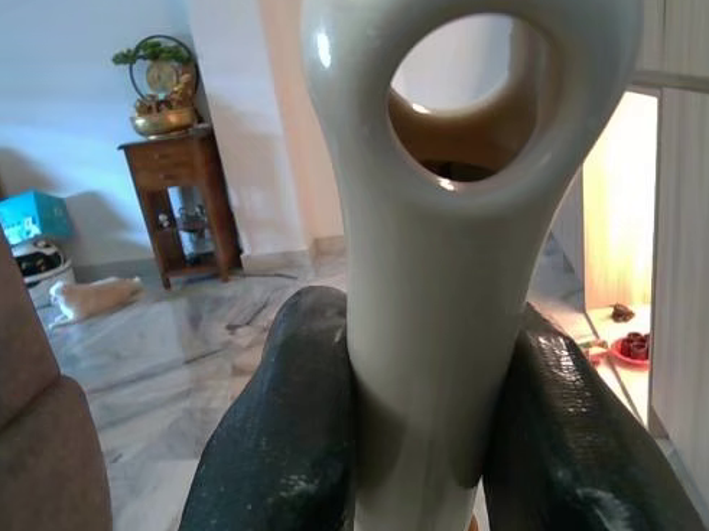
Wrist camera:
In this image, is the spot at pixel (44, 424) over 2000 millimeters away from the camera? Nope
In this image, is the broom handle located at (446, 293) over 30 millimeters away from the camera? Yep
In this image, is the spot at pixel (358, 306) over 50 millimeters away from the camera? Yep
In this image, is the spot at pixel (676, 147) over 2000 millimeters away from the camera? Nope
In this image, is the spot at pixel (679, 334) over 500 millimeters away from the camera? Yep
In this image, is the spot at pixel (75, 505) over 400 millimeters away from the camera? Yep
